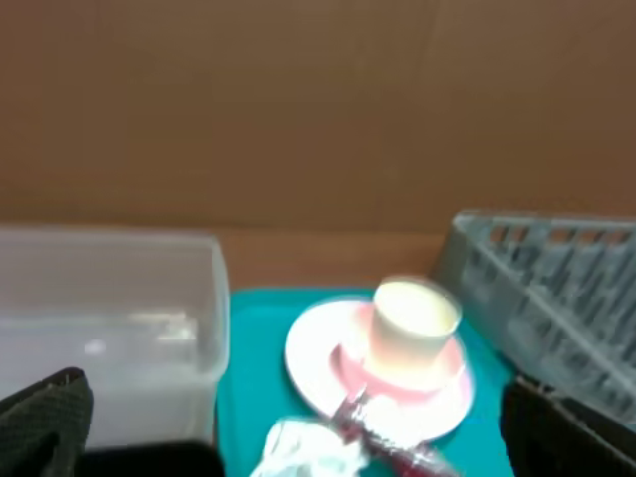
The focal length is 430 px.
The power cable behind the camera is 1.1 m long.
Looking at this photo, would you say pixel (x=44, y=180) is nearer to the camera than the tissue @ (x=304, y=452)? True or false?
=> false
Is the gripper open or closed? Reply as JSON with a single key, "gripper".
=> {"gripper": "open"}
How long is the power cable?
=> The power cable is 1.1 m long.
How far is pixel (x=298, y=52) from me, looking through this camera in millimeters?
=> 562mm
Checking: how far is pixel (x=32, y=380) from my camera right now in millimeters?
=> 358mm
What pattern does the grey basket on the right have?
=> Rows of slotted openings
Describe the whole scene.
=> A teal tray holds a pale cup on stacked pink and white dishes, with a crumpled white item and a shiny red and silver wrapper in front. A clear plastic bin is on the left and a grey plastic basket is on the right. Behind them is a plain brown surface, and dark gripper fingers show at the lower left and right edges.
